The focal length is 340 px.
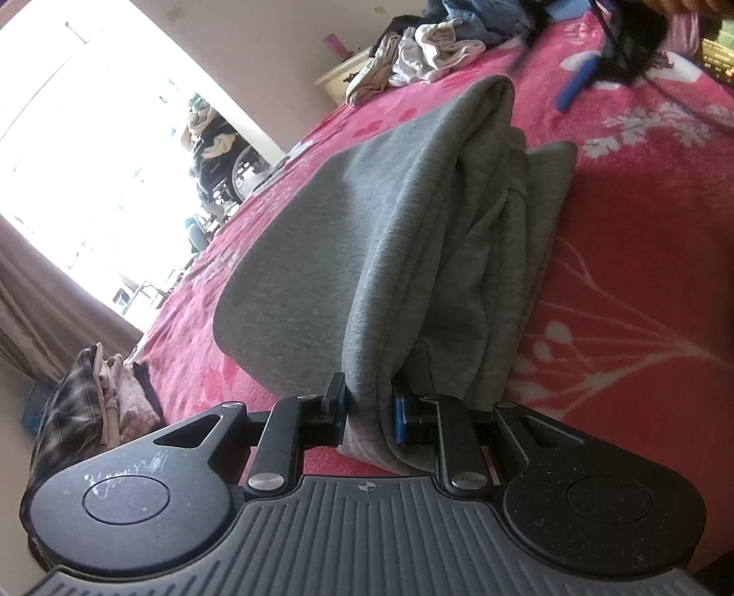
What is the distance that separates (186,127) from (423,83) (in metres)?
1.915

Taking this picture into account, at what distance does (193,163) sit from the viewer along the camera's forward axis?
1874 mm

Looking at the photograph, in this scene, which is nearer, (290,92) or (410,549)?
(410,549)

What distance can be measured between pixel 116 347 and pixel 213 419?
66.62 inches

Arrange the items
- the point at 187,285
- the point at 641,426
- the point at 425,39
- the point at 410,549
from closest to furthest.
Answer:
the point at 410,549
the point at 641,426
the point at 425,39
the point at 187,285

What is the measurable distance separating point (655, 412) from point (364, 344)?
0.132 metres

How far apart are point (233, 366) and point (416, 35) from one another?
71.1cm

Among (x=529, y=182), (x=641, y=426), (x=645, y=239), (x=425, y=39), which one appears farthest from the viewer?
(x=425, y=39)

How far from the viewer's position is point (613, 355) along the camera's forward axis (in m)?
0.136

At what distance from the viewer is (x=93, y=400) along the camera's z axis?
0.334 meters

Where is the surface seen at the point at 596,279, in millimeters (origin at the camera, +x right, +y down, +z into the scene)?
(126, -16, 162)

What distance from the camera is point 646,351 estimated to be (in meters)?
0.125

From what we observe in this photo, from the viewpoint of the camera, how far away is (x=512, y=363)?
0.168 metres

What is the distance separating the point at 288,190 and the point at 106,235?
278.8 cm

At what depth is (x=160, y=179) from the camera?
256.2 cm

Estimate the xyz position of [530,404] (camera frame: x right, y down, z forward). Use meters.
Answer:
(0.078, 0.046, 0.151)

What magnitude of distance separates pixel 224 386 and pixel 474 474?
1.095ft

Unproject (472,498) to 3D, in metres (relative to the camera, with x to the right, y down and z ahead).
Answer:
(0.021, 0.039, 0.061)

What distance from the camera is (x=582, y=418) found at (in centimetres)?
13.0

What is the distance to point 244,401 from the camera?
0.991ft

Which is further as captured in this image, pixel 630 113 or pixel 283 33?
pixel 283 33

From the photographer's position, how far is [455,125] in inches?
5.79
